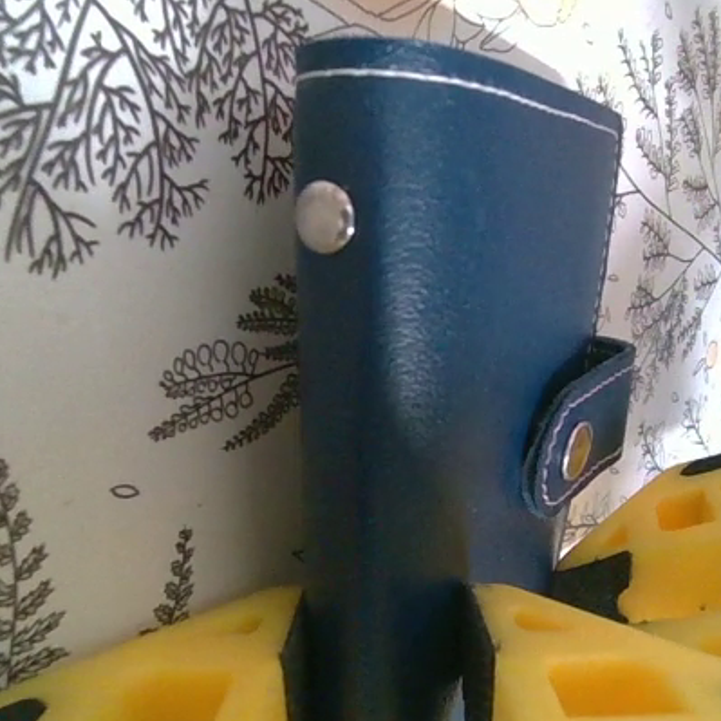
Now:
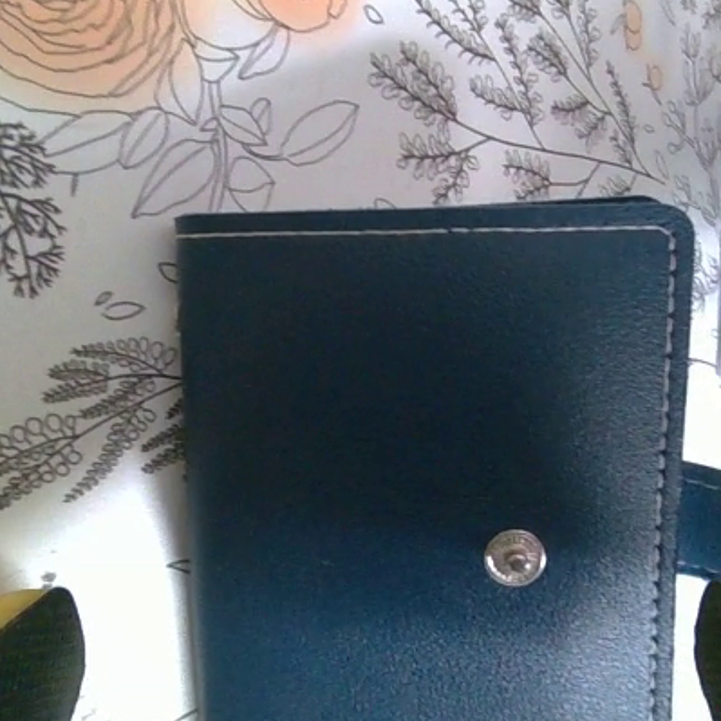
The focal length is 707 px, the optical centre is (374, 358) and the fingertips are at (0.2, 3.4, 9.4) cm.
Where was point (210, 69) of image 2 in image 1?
[461, 28]
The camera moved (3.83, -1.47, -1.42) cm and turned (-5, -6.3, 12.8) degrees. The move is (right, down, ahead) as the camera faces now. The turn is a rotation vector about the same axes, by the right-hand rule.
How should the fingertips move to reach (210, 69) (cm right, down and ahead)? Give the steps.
In image 1: (461, 28)
Lens distortion: small
Without the rotation = (461, 28) rotated by (5, 6.3, -12.8) degrees = (459, -77)
Disparity in x = 459 - 210 = 249 px
Pixels from centre = 459 - 374 = 85 px
Depth = (focal length * move right - pixels from centre * move ahead) / disparity = (707 * 3.83 - 85 * (-1.42)) / 249 = (2707.81 - (-120.7)) / 249 = 2828.51 / 249 = 11.4 cm
Right of the camera = (x - centre x) * depth / focal length = (210 - 374) * 11.4 / 707 = -2.6 cm
Down from the camera = (y - centre y) * depth / focal length = (69 - 358) * 11.4 / 707 = -4.7 cm
From the fingertips = (right, down, depth) - fingertips = (-2.6, -4.7, 11.4) - (0.2, 3.4, 9.4) = (-2.8, -8.1, 2.0) cm
Is that point where the fingertips would close? no
